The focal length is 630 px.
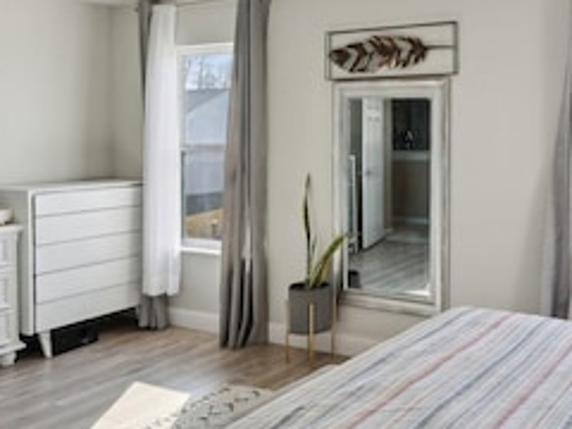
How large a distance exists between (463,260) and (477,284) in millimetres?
161

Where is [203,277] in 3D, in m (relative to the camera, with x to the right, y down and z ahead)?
(-0.51, 0.43, 4.98)

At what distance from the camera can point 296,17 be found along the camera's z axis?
4.18 metres

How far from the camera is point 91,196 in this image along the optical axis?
4.76m

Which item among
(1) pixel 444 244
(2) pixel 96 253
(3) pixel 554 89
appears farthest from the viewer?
(2) pixel 96 253

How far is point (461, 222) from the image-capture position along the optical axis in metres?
3.58

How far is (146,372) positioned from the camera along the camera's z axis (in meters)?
4.17

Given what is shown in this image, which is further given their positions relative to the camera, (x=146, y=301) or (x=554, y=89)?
(x=146, y=301)

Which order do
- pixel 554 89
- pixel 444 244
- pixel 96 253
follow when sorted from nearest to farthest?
pixel 554 89, pixel 444 244, pixel 96 253

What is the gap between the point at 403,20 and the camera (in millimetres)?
3669

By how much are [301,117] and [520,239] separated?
169 cm

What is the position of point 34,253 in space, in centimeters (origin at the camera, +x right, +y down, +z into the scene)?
(-144, 20, 451)

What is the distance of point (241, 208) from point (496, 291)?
5.95ft

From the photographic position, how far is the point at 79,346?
15.8 feet

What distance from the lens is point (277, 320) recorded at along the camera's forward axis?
14.9ft

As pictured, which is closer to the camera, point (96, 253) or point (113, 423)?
point (113, 423)

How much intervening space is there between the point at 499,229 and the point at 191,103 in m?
2.64

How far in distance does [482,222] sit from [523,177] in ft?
1.21

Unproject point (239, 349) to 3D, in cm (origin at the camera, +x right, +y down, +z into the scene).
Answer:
(-22, 86, 448)

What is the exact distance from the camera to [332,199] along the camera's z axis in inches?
163

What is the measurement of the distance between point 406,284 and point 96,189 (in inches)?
87.4

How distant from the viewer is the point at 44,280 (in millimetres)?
4566
